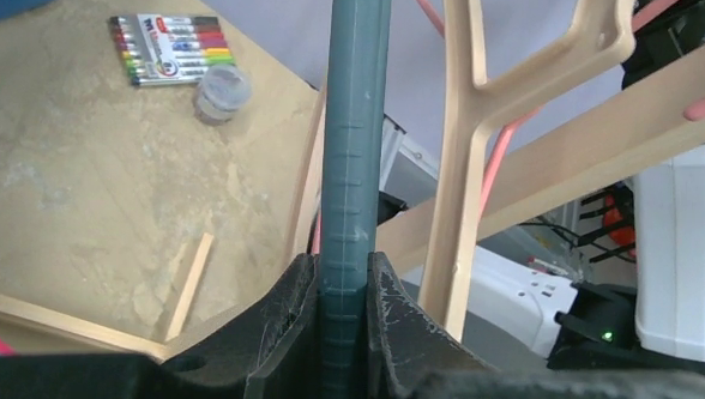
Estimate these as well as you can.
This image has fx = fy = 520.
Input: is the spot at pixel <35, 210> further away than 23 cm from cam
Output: Yes
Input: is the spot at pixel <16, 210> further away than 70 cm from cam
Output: No
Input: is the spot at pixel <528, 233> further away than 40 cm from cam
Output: Yes
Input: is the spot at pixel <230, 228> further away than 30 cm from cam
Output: Yes
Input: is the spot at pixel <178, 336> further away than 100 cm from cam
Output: No
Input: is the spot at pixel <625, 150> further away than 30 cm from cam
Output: No
